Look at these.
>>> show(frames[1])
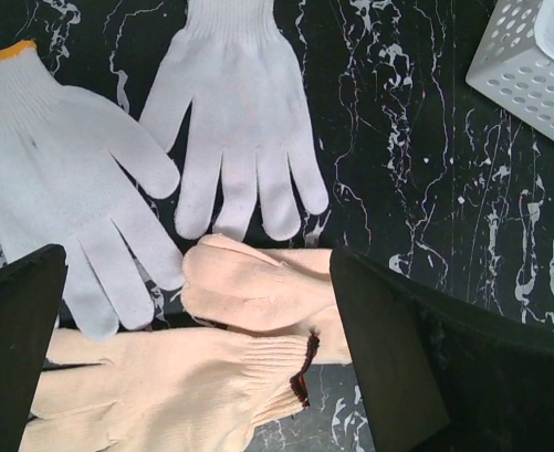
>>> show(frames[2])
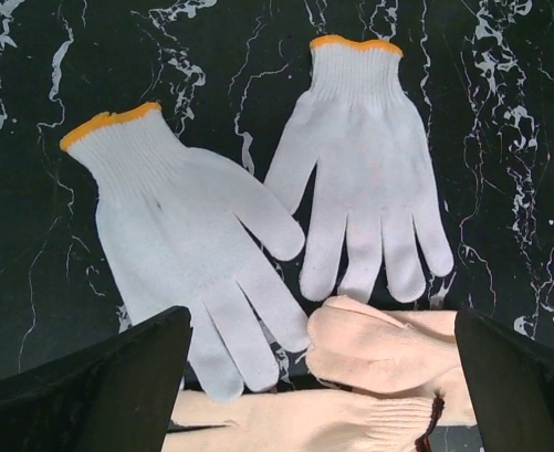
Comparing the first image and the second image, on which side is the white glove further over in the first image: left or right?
Left

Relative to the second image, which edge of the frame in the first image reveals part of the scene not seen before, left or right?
Right

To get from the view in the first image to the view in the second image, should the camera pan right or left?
Left

